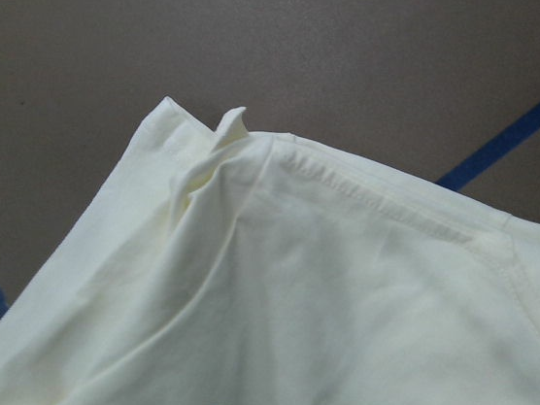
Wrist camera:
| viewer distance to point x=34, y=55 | 26.5 cm |
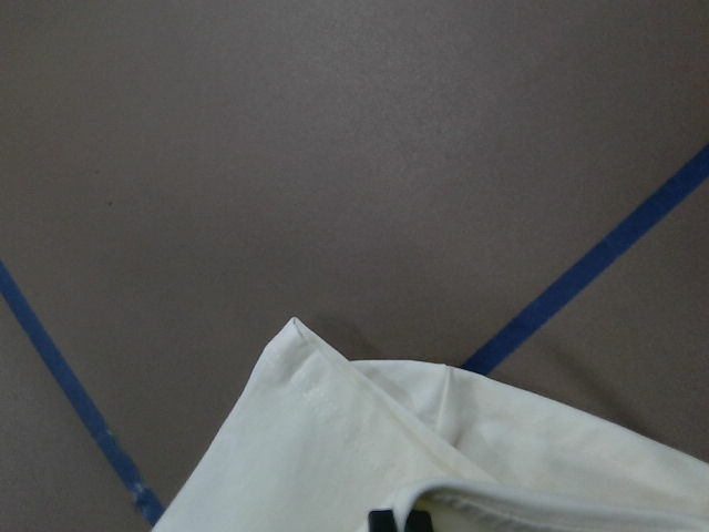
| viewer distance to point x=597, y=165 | 22.1 cm |
